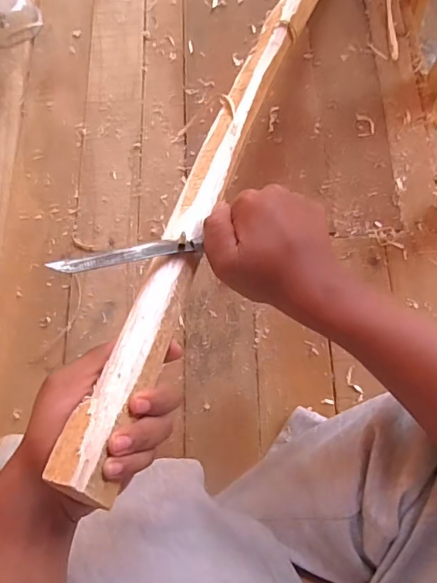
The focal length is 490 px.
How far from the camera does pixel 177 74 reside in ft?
2.466

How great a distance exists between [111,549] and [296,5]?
0.605 metres

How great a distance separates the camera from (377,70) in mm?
736

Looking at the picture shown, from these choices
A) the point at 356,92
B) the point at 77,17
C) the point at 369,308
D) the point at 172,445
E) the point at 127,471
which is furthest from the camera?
the point at 77,17

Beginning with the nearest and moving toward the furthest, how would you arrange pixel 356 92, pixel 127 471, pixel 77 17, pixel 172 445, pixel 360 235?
pixel 127 471, pixel 172 445, pixel 360 235, pixel 356 92, pixel 77 17

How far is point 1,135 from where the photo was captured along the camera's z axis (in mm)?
718

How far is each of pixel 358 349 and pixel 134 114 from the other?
521 mm

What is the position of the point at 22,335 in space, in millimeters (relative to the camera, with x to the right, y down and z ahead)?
(-243, 55, 600)

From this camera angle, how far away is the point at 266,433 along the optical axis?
21.99 inches

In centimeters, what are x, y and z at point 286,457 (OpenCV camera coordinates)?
(6.2, 15.4, 45.0)

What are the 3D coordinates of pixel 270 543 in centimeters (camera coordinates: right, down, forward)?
(4.4, 21.6, 41.4)

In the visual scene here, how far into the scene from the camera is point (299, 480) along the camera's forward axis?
42.2cm

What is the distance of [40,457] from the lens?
0.972 ft

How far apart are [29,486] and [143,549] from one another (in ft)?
0.460

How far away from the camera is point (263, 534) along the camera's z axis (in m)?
0.417

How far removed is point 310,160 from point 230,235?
1.201ft

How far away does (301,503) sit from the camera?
40.9cm

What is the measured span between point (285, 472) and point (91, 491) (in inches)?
8.12

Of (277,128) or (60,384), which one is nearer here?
(60,384)

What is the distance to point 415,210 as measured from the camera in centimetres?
66.6

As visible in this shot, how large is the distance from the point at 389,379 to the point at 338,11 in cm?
65.8

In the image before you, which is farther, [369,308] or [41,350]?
[41,350]

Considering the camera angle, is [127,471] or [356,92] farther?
[356,92]
